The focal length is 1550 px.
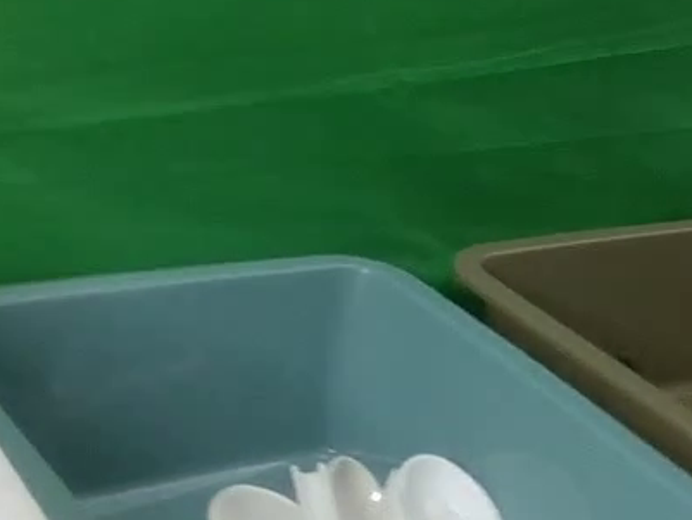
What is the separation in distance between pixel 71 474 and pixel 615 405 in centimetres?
23.5

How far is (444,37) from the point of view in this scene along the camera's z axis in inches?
28.68

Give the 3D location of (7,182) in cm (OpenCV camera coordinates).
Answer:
(-13.4, -3.1, 65.3)

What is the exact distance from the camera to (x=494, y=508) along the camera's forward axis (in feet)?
2.131

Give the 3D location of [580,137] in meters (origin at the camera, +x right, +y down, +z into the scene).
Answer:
(0.119, -0.063, 0.790)

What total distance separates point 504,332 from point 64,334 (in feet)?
0.661

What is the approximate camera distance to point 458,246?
30.67 inches

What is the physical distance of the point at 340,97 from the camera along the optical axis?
714 millimetres

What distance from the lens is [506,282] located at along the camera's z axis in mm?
772

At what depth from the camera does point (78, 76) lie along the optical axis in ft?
2.137

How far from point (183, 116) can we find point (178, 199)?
0.037 metres

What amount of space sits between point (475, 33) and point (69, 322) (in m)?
0.229

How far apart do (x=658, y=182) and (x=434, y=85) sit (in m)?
0.161

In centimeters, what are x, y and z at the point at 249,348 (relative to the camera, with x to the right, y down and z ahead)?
(-4.3, 4.0, 71.4)

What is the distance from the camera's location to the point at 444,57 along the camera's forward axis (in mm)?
732

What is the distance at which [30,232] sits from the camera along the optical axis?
66.7 cm

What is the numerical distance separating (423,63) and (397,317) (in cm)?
11.9

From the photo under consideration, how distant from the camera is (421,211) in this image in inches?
29.90
